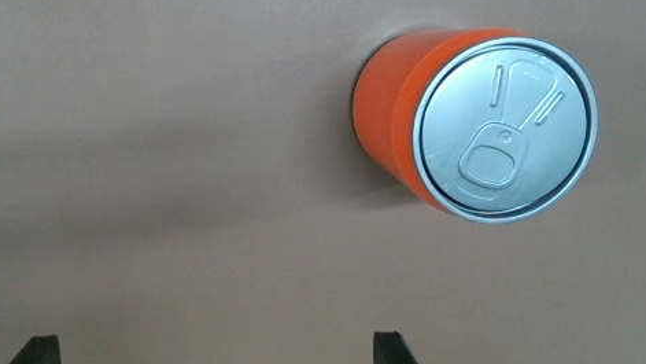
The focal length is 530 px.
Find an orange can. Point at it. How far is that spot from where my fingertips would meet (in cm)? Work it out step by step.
Where the fingertips would meet: pixel (218, 341), depth ~ 16.4 cm
Orange can: pixel (479, 117), depth ~ 45.9 cm
Forward = object depth - fingertip depth = 45.9 - 16.4 = 29.5 cm
Right of the fingertips ~ 20.7 cm
Down from the fingertips ~ -8.6 cm
Straight-line distance = sqrt(forward**2 + right**2 + down**2) = sqrt(29.5**2 + 20.7**2 + (-8.6)**2) = 37.0 cm
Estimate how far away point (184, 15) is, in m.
0.628
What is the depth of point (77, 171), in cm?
66.4
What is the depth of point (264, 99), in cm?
65.1
